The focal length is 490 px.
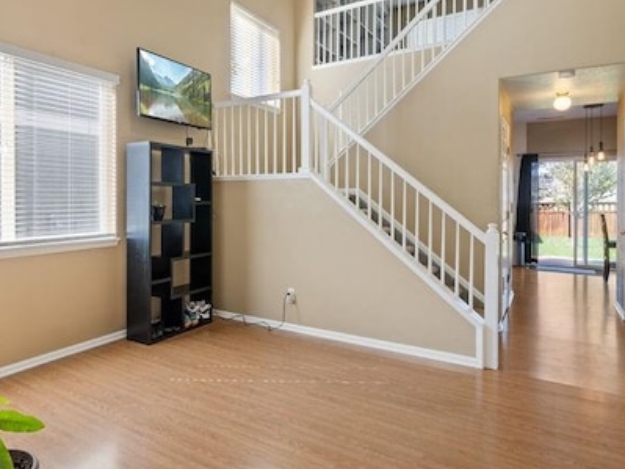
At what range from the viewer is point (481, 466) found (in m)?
2.53

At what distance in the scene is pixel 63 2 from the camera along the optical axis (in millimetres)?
3755

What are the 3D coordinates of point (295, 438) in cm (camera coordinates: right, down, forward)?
(-10, 113, 271)

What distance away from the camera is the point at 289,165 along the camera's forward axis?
262 inches

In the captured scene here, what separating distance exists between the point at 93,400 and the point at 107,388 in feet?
0.70

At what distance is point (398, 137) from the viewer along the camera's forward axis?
5607 millimetres

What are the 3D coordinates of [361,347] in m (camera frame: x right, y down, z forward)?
(0.41, 1.00, 4.44)

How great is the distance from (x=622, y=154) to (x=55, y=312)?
6147 millimetres

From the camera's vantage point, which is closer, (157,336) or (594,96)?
(157,336)

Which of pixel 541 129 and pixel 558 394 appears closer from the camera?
pixel 558 394

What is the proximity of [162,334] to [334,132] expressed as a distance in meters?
3.29

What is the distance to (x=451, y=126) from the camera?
533cm

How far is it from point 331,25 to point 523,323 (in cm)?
468

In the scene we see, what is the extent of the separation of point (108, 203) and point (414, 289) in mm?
2790

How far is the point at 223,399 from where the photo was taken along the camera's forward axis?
318cm

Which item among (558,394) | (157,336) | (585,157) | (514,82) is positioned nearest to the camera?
(558,394)

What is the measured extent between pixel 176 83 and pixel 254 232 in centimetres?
169

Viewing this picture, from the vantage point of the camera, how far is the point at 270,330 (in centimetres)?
488

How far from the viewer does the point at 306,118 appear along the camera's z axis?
4.75 meters

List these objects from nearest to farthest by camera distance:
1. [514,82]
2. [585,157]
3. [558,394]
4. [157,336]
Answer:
[558,394], [157,336], [514,82], [585,157]

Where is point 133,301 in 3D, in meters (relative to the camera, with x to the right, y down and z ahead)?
(-1.66, 0.62, 4.36)

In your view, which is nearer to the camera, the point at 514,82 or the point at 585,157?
the point at 514,82

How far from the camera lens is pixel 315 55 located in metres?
7.02
